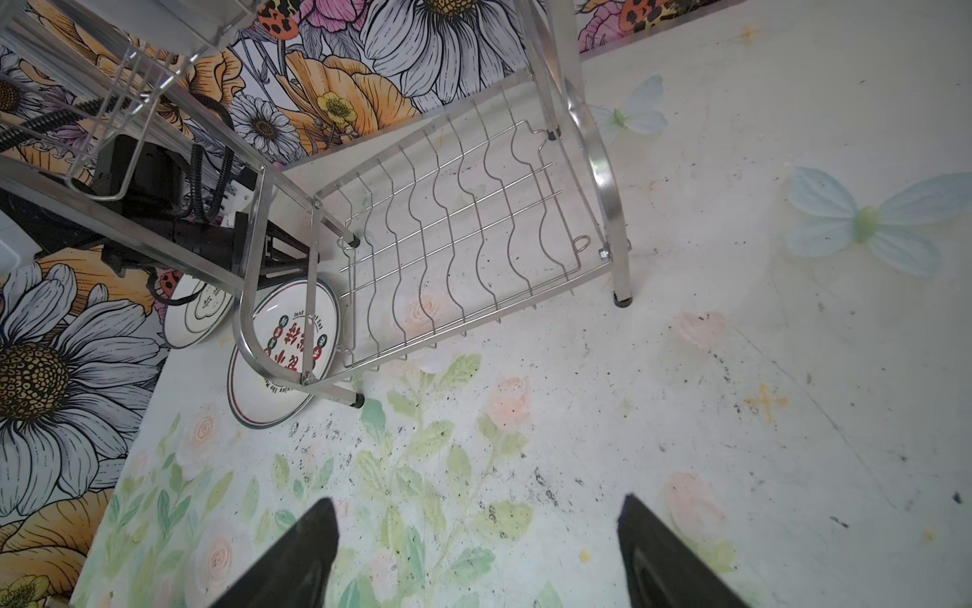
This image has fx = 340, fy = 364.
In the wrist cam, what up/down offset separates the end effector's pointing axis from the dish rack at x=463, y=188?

3.0 cm up

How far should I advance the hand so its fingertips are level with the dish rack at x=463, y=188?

Approx. 40.7 cm

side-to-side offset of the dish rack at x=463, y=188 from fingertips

2.1 cm left

